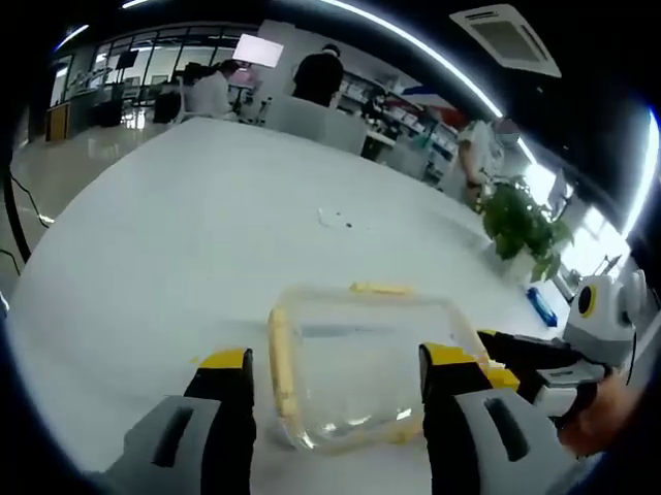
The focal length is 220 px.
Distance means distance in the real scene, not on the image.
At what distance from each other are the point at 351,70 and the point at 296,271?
5.128 m

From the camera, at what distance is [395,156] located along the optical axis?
2263 millimetres

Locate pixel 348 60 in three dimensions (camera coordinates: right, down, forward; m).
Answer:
(0.253, -4.044, 3.443)

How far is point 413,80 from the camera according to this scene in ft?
13.007

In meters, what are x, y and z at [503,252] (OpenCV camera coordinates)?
(0.518, 0.015, 0.538)

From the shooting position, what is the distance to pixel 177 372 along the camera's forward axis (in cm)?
11.2

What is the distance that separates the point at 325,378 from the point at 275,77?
458.3 cm

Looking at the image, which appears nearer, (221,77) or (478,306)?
(478,306)

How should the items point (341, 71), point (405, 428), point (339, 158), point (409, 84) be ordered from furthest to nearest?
1. point (409, 84)
2. point (341, 71)
3. point (339, 158)
4. point (405, 428)

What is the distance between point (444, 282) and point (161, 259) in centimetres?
42.8

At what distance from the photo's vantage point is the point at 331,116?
0.807 meters

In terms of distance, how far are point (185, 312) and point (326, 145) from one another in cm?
86.1

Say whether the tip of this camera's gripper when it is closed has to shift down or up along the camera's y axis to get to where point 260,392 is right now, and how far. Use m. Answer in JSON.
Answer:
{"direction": "down", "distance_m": 0.060}

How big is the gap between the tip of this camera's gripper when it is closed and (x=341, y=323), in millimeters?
97

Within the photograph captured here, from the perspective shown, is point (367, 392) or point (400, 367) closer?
point (367, 392)

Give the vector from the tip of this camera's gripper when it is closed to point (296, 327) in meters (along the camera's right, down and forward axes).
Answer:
(-0.035, 0.025, 0.070)

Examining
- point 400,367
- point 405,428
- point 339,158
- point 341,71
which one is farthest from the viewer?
point 341,71

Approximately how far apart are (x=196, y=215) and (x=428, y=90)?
6.036 m

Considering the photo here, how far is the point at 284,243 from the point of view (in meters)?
0.278

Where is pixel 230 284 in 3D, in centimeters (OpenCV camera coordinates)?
(-10.6, 3.7, 19.9)

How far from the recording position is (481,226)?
94.1 centimetres

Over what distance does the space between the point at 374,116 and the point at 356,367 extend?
455.6 cm

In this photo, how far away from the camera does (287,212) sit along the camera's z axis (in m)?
0.336

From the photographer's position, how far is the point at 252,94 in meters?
3.154

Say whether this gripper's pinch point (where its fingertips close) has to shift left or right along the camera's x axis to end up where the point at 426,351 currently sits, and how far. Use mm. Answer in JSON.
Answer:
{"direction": "right", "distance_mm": 49}

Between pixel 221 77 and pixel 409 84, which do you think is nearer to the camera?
pixel 221 77

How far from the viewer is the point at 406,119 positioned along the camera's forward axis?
4.465 m
